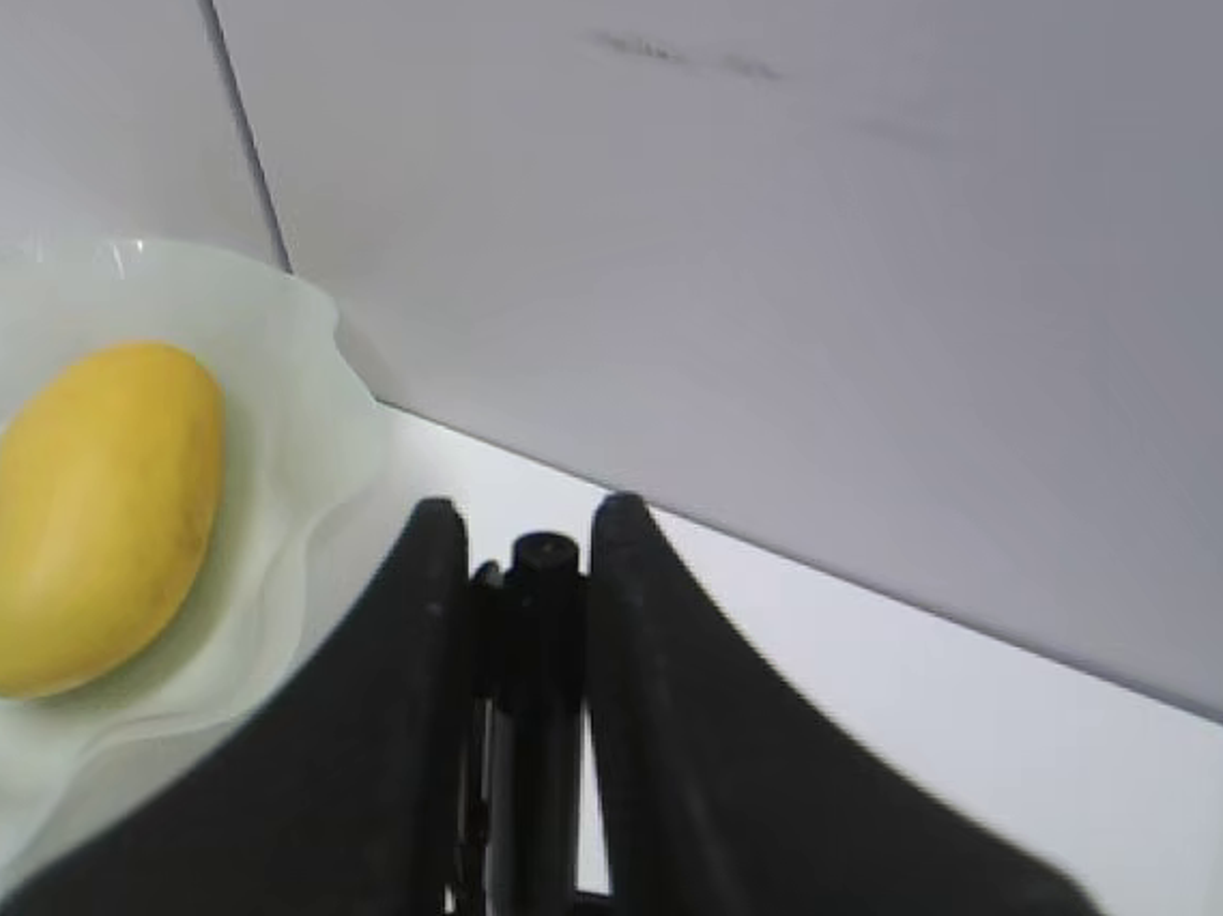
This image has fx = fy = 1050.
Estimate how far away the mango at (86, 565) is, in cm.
32.5
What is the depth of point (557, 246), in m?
0.293
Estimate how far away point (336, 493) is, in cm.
30.5
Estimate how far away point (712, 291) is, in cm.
27.4
